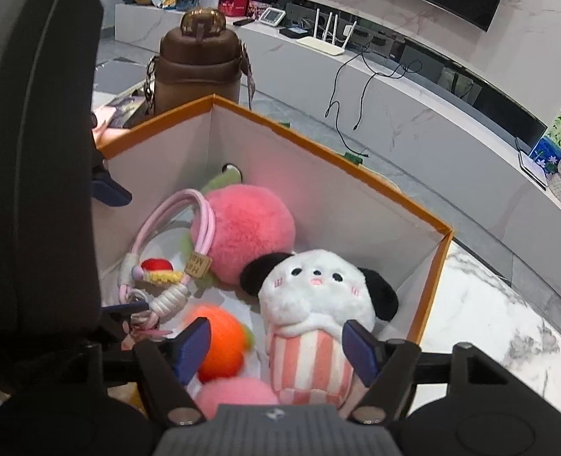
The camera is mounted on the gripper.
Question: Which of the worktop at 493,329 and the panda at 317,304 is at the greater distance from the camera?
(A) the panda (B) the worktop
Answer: B

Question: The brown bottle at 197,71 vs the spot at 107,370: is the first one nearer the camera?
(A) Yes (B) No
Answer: B

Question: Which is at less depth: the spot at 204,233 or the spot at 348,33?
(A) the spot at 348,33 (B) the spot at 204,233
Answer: B

